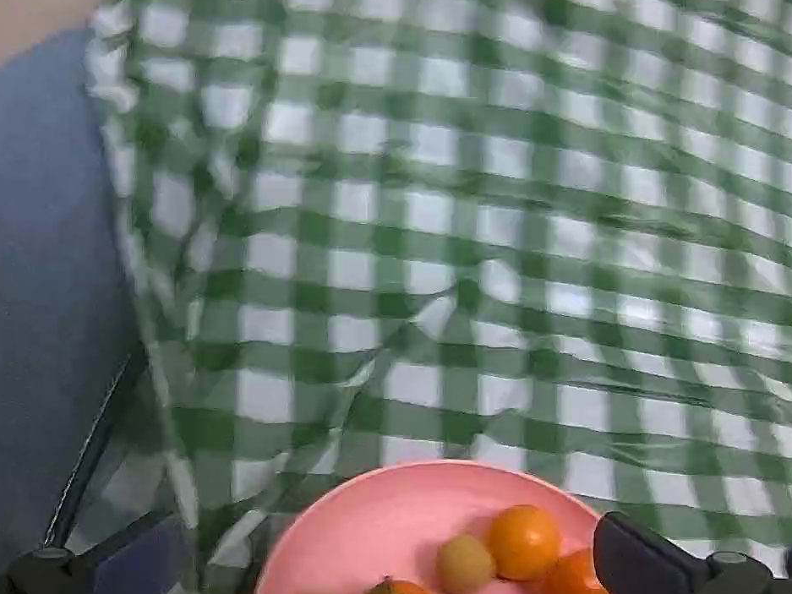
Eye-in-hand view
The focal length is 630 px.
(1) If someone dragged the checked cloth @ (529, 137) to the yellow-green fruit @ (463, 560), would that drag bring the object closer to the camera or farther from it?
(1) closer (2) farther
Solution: 1
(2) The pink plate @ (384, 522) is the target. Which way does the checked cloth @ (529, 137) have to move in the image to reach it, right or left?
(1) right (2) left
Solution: 2
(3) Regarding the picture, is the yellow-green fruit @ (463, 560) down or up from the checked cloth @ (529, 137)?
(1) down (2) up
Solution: 1
